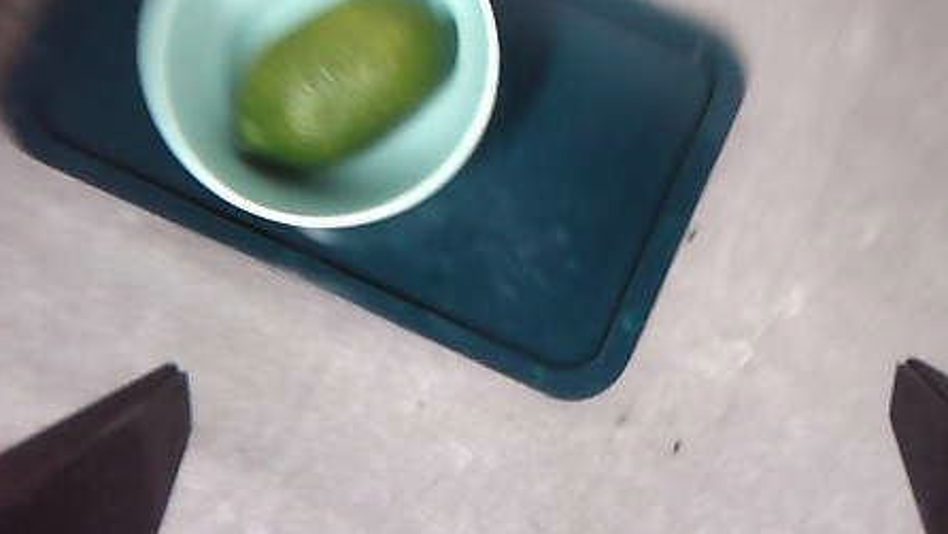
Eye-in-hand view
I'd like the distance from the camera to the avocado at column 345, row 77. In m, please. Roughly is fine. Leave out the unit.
0.33
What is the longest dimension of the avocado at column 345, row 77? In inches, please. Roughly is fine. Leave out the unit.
3
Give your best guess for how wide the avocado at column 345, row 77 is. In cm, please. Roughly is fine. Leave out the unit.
5
